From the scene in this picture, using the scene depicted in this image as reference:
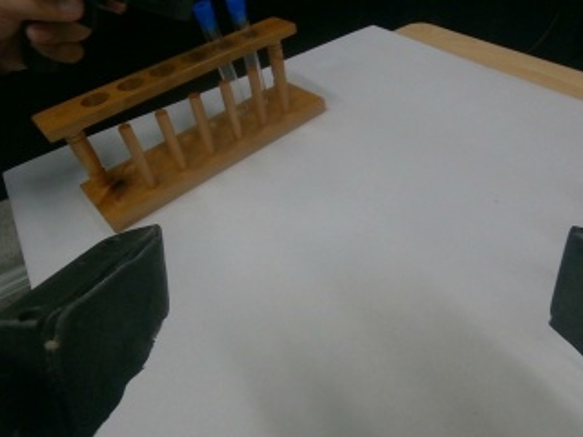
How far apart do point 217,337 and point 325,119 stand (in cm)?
25.5

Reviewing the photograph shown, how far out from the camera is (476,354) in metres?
0.218

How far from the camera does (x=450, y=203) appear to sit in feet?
0.995

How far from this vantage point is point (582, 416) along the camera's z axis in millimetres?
187

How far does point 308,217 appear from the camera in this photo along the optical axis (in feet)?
1.036

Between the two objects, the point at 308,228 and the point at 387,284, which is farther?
the point at 308,228

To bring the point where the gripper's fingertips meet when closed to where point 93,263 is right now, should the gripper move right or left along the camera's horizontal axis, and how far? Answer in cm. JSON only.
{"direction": "left", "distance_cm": 5.1}

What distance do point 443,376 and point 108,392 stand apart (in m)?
0.193

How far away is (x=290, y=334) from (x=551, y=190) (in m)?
0.230

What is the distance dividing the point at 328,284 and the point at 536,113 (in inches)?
10.98

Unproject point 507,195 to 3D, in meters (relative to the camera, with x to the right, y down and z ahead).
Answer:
(0.170, -0.018, 0.299)

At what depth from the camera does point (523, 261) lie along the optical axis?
256 mm

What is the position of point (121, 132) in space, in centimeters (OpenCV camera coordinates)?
(-12.9, -6.6, 31.1)

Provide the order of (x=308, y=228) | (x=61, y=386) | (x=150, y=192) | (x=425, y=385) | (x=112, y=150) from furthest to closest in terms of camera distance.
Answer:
(x=112, y=150) > (x=150, y=192) > (x=308, y=228) > (x=425, y=385) > (x=61, y=386)

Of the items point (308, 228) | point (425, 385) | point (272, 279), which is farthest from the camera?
point (308, 228)

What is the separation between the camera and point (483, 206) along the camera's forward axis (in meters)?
0.296

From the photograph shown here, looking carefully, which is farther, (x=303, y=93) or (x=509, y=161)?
(x=303, y=93)

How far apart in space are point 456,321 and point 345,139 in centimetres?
21.0

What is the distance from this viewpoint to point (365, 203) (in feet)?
1.042

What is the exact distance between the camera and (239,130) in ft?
1.230

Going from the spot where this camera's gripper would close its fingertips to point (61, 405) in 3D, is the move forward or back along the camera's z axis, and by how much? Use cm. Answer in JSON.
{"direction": "back", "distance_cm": 5.3}

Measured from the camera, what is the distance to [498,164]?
1.071 feet

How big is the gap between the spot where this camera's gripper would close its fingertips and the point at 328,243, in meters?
0.182

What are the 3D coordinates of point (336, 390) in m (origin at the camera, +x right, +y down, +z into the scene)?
(0.025, 0.095, 0.217)

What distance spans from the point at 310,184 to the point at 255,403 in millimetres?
184

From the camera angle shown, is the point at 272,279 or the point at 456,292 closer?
the point at 456,292

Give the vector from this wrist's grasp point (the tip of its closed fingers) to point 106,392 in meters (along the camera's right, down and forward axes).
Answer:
(-0.047, 0.023, -0.043)
